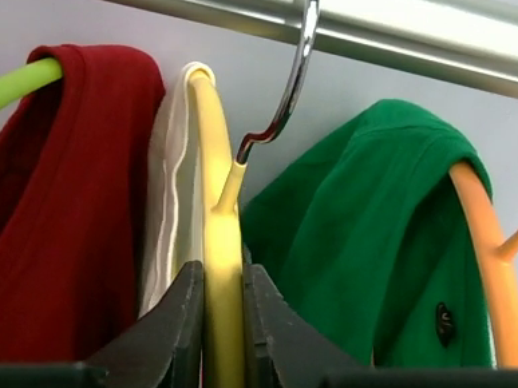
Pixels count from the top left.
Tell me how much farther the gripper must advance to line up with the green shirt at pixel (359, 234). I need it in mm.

95 mm.

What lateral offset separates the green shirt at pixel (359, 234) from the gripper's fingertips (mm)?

Best guess: 70 mm to the right.

